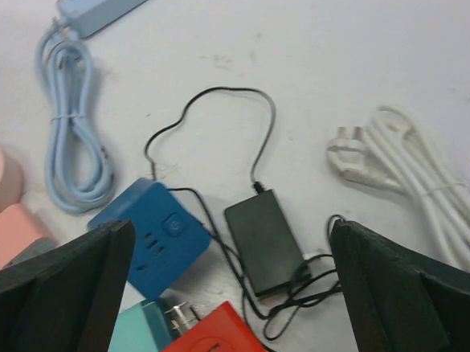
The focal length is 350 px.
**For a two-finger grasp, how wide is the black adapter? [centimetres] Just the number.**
4.1

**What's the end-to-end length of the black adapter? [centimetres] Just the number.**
7.2

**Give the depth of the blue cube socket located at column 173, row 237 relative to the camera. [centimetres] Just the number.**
23.4

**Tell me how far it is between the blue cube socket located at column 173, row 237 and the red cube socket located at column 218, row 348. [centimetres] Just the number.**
7.5

